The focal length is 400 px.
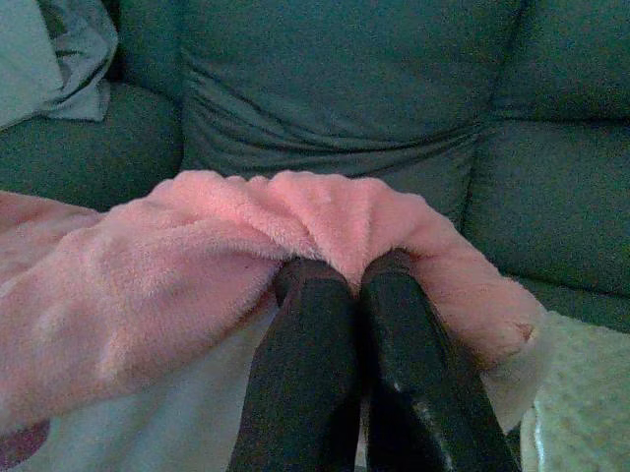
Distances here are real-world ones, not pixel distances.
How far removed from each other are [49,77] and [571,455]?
2.421ft

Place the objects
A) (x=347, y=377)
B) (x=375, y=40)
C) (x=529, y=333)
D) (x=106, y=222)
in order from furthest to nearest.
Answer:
(x=375, y=40) > (x=106, y=222) > (x=529, y=333) > (x=347, y=377)

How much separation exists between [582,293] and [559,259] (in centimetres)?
5.6

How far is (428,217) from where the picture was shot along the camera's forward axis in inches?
4.49

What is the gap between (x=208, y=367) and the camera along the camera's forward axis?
9.5cm

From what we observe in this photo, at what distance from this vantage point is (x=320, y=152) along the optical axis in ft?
1.844

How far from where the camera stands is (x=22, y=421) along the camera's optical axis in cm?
8.0

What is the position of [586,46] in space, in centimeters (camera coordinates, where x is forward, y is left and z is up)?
(47.5, -32.8, 22.5)

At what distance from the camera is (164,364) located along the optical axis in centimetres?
8.8

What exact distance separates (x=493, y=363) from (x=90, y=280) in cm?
9.1

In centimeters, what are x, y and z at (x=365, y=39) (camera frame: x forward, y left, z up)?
(49.7, -6.4, 24.4)

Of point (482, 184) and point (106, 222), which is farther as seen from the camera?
point (482, 184)

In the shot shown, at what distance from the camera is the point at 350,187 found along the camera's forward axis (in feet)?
0.374

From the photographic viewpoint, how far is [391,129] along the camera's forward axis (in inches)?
21.30

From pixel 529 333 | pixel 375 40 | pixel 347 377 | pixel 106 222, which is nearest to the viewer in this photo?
pixel 347 377

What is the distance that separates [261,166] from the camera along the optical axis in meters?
0.577

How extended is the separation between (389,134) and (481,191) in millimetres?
160

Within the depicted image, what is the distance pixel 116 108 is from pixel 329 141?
33.7 cm

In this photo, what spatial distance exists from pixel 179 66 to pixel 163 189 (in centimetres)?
59.5

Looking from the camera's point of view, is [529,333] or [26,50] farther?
[26,50]

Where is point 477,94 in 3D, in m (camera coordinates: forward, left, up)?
(0.531, -0.220, 0.186)

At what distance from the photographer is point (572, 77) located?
0.497 meters

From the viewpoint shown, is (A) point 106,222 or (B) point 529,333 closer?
(B) point 529,333
